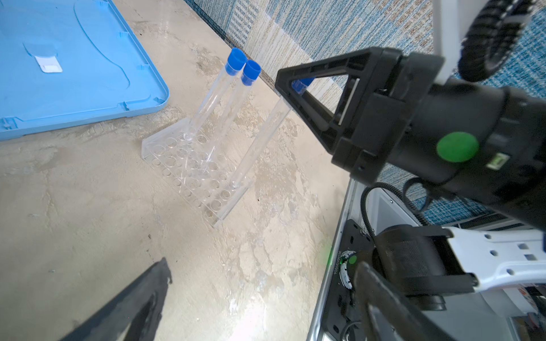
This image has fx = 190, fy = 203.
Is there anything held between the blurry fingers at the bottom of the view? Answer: No, there is nothing between those fingers.
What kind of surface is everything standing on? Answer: It is a beige, stone-like tabletop with a mottled, marbled pattern.
How much farther than pixel (123, 166) is pixel (312, 239) from the camera? Answer: 10.9 centimetres
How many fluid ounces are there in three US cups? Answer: There are 24 US fluid ounces in three US cups.
What's the camera depth reading for the table at (88, 192)? Answer: 19.8 centimetres
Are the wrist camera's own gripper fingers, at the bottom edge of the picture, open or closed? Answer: They look open, with a wide gap between the two dark, blurry fingers.
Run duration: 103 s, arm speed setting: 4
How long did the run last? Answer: The run lasted 103 seconds.
